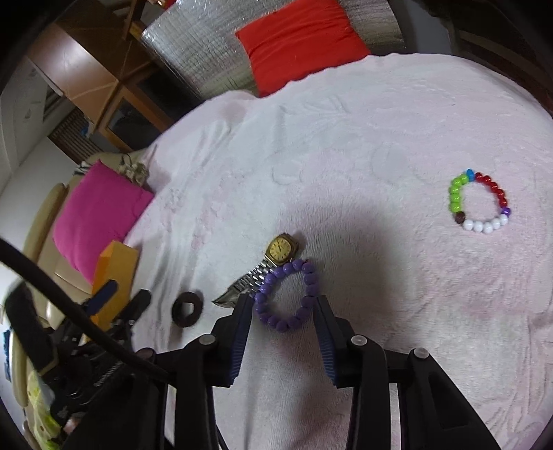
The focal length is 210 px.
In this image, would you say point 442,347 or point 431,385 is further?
point 442,347

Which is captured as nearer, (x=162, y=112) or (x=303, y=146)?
(x=303, y=146)

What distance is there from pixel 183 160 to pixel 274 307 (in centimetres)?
55.7

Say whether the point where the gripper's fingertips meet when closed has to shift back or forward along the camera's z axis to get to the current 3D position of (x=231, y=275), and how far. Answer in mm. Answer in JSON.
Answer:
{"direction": "forward", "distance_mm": 82}

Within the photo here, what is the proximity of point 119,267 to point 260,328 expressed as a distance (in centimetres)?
34.1

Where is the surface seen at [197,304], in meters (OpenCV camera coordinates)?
(-0.088, 0.066, 0.211)

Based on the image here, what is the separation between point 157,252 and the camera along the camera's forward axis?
0.344m

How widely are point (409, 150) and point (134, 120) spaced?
1150 millimetres

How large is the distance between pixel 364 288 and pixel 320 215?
77 mm

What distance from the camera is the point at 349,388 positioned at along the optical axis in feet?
0.357

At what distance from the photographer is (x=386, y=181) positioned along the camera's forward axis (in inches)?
6.63

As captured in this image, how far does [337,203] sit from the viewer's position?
0.603 ft

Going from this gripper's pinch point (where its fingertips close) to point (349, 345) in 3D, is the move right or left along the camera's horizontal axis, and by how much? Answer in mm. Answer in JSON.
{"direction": "right", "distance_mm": 27}

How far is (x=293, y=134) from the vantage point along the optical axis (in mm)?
281

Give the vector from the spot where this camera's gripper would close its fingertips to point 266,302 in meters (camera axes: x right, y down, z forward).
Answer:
(-0.012, 0.013, 0.043)

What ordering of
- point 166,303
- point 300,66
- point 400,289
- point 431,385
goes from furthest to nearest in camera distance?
point 300,66, point 166,303, point 400,289, point 431,385

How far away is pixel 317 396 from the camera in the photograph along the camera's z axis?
0.116 meters

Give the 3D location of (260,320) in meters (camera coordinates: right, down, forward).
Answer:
(-0.016, 0.064, 0.167)

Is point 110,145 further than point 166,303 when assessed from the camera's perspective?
Yes

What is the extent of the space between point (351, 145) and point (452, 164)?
113 millimetres

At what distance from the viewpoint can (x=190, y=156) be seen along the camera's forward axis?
51.3 centimetres

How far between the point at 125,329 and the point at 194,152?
505 mm

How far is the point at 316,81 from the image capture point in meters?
0.377

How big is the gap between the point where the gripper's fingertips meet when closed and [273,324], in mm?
37

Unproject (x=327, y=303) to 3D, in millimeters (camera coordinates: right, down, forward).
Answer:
(25, 32, 107)

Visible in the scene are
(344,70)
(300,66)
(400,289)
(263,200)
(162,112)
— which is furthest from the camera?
(162,112)

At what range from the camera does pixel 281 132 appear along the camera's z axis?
0.303m
